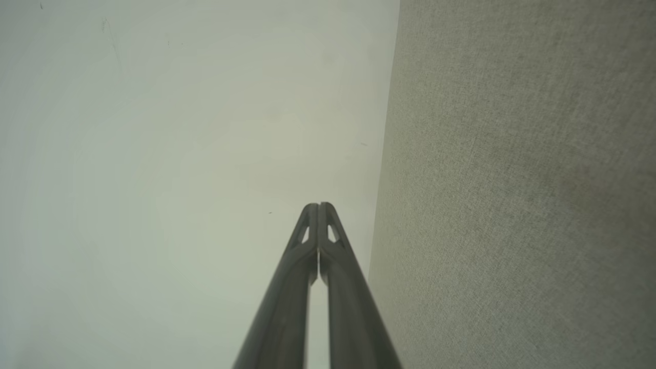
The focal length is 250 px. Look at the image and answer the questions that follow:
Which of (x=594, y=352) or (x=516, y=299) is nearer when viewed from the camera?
(x=594, y=352)

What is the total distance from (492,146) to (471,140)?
0.023 metres

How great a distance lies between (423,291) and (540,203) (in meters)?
0.173

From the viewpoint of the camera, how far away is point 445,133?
0.224 metres

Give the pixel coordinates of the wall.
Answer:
[179,154]

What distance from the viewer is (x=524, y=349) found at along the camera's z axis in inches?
6.05

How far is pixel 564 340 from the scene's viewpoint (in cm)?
12.9

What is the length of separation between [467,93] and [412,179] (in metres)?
0.122

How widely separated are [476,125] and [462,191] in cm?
5.3

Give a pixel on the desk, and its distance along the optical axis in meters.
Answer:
(512, 179), 0.155 meters

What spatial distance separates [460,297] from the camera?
21.3cm

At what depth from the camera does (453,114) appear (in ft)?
0.691

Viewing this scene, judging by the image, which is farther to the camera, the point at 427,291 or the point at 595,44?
the point at 427,291

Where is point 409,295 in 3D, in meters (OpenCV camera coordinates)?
(0.103, 0.119, 0.320)

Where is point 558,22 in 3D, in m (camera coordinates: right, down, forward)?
(0.118, -0.093, 0.120)

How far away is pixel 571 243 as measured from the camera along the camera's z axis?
0.123m

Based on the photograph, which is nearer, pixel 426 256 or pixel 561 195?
pixel 561 195

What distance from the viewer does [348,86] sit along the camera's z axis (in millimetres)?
476

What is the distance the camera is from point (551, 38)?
0.125m
